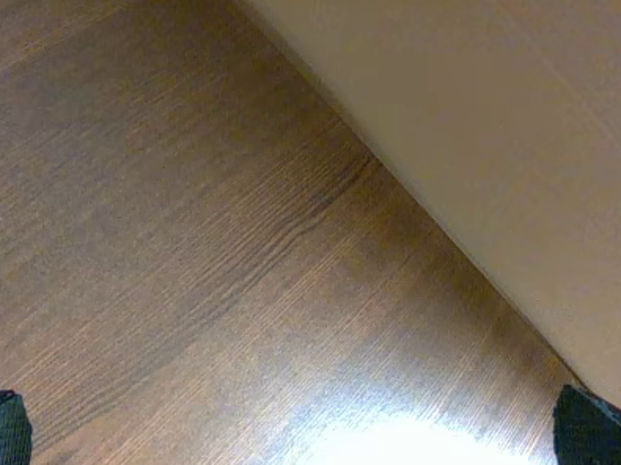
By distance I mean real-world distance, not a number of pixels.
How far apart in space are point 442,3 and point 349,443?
1.195 ft

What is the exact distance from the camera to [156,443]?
376mm

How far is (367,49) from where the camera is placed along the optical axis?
48.0cm

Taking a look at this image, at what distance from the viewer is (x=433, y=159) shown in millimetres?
501

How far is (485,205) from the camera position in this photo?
491mm

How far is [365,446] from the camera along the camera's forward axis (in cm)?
43.4

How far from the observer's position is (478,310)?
1.709ft

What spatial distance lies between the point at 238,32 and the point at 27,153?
243 mm

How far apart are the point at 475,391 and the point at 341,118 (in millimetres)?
299

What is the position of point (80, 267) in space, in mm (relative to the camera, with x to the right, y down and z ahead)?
(-184, 28, 395)

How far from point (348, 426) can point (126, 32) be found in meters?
0.41

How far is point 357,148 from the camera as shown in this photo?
0.53m

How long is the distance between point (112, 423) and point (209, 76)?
0.33 metres

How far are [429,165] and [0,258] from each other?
1.273 ft

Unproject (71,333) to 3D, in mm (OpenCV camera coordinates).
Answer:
(-183, 78, 377)

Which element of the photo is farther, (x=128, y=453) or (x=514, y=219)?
(x=514, y=219)

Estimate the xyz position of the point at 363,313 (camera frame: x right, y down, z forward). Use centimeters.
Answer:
(4.8, 7.4, 47.3)

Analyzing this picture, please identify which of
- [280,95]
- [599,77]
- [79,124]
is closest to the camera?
[599,77]

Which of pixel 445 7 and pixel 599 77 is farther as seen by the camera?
pixel 445 7

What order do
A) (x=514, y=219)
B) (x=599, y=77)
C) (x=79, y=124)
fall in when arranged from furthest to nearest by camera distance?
(x=514, y=219) → (x=79, y=124) → (x=599, y=77)

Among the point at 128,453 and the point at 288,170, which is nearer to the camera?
the point at 128,453

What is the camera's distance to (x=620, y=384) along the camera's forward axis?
501 mm

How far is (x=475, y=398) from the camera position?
0.49 meters
